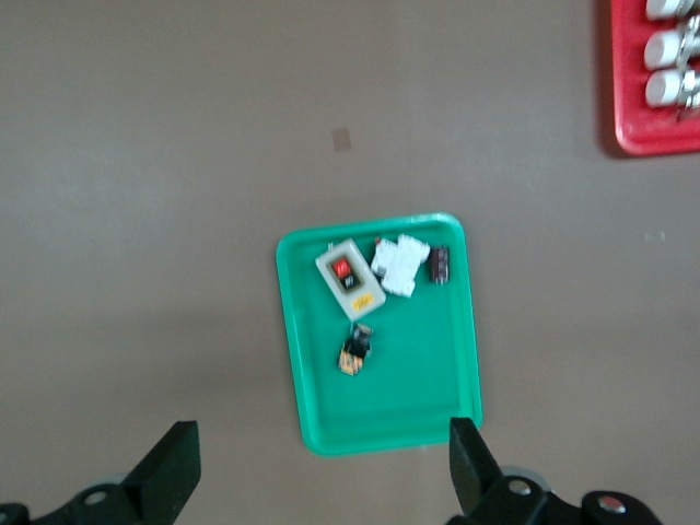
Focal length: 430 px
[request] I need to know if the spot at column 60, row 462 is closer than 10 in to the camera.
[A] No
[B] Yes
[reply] [A] No
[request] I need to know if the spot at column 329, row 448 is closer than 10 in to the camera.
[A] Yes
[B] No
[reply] [B] No
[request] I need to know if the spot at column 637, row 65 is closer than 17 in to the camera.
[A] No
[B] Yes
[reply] [A] No
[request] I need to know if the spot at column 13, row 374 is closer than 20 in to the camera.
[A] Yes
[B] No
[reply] [B] No
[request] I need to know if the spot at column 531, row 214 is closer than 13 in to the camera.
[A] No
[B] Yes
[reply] [A] No
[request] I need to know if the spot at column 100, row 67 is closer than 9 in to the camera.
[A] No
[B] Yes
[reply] [A] No
